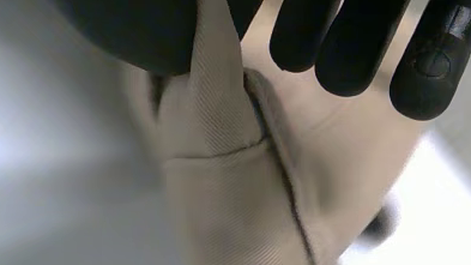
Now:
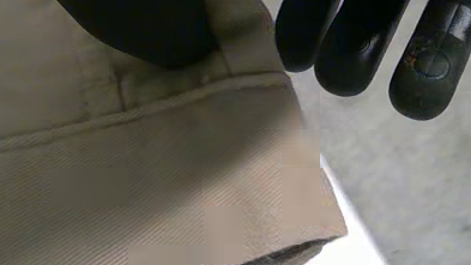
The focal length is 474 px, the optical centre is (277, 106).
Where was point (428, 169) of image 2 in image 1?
out of view
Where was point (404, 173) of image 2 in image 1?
out of view
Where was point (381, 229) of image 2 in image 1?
out of view
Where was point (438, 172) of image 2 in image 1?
out of view
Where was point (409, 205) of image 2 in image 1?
out of view
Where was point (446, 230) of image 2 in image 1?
out of view
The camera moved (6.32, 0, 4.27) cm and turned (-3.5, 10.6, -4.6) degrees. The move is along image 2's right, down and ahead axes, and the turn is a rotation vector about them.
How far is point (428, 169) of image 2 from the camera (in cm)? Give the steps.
In image 1: out of view, so can't triangulate
Estimated depth ~ 55.4 cm
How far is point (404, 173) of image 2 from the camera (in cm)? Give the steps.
In image 1: out of view, so can't triangulate
Estimated depth ~ 56.5 cm
